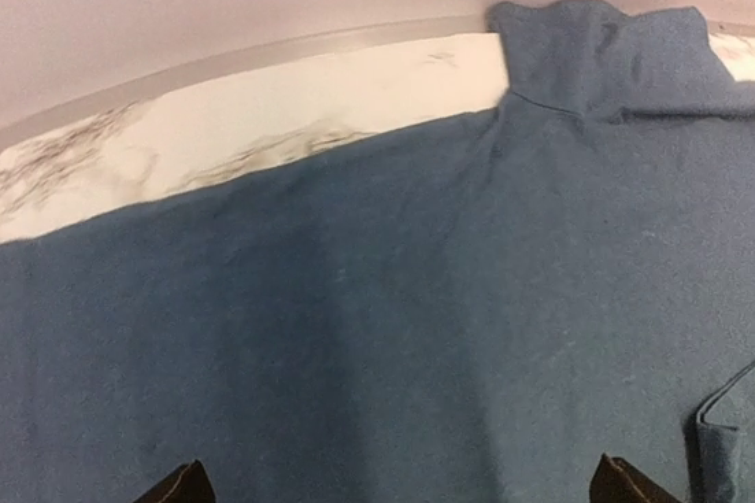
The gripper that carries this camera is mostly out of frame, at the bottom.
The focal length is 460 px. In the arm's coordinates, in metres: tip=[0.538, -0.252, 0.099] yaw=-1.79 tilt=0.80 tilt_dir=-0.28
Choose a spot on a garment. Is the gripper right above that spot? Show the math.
Garment: pixel (399, 333)
Going straight down, the gripper lands at: (390, 464)
Gap right in the image ≈ 0.004 m
Gap up in the image ≈ 0.054 m
Image right, in the arm's axes = (cos(yaw), sin(yaw)) = (cos(-1.79), sin(-1.79)) = (-0.217, -0.976)
Image up, in the arm's axes = (-sin(yaw), cos(yaw)) = (0.976, -0.217)
Move = gap right × image right + gap up × image up = 0.004 × (-0.217, -0.976) + 0.054 × (0.976, -0.217) = (0.052, -0.016) m
New position = tip + move = (0.538, -0.252) + (0.052, -0.016) = (0.590, -0.268) m
Distance to move = √(0.052² + (-0.016)²) = 0.054 m
Lined up (within 0.02 m)? 0.054 ≥ 0.02, so no
